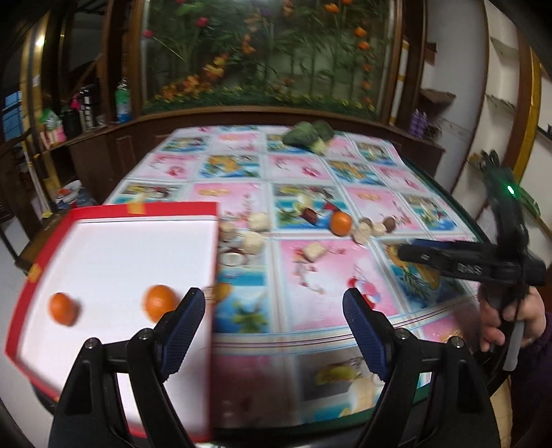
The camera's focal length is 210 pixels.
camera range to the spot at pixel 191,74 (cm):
100.7
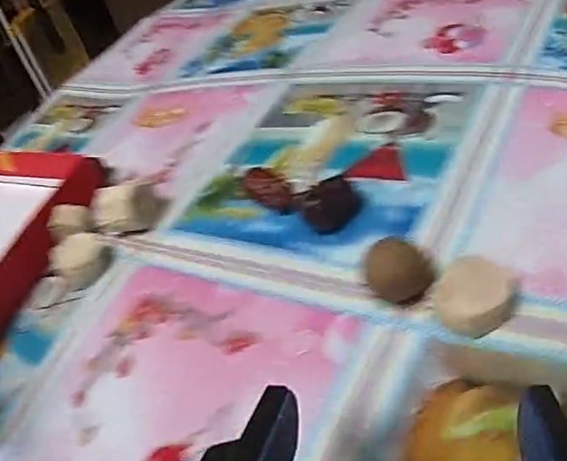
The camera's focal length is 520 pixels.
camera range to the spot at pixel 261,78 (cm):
34.9
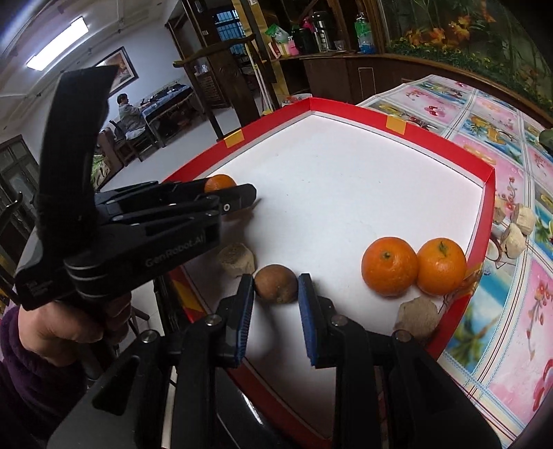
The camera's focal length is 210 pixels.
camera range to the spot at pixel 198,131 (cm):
293.1
